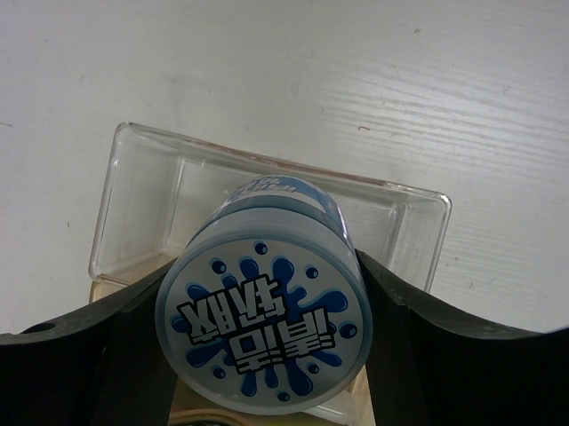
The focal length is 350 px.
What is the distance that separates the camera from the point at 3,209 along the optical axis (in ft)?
0.827

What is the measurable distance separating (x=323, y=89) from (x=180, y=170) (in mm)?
105

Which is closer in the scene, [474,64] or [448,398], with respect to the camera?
[448,398]

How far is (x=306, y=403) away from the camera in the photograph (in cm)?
10.5

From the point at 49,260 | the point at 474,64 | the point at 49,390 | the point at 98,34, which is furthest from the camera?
the point at 49,260

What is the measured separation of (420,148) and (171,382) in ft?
0.590

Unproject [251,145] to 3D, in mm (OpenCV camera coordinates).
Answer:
(-22, -45, 223)

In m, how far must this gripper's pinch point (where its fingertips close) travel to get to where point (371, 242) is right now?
0.093

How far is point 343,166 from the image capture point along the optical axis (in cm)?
21.7

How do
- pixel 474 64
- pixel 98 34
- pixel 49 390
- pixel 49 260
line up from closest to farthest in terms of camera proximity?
pixel 49 390 < pixel 474 64 < pixel 98 34 < pixel 49 260

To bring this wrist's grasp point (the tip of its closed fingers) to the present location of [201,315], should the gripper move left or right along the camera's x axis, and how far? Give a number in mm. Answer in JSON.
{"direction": "left", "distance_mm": 18}

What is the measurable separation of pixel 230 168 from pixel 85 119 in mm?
106

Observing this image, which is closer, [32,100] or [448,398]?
[448,398]

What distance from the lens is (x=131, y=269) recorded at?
24.2cm

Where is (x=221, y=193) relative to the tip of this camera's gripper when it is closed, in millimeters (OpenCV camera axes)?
(-37, -34, 80)

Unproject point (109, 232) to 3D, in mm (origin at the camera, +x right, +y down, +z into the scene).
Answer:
(-123, 11, 244)

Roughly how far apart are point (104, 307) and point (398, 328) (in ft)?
0.241

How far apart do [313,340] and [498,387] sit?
0.054m

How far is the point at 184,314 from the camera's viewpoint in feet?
0.319

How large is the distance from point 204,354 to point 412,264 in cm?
15.8

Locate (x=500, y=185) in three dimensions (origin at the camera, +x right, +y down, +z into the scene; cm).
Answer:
(12.7, -1.8, 20.8)

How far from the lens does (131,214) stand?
0.787 ft

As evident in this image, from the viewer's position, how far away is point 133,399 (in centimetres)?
8.6

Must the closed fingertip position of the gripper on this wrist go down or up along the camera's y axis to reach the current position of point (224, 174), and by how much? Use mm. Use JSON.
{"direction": "up", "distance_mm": 46}

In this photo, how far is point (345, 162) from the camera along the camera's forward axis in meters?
0.217

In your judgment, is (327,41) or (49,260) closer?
(327,41)

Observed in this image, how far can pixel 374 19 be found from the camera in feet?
0.669
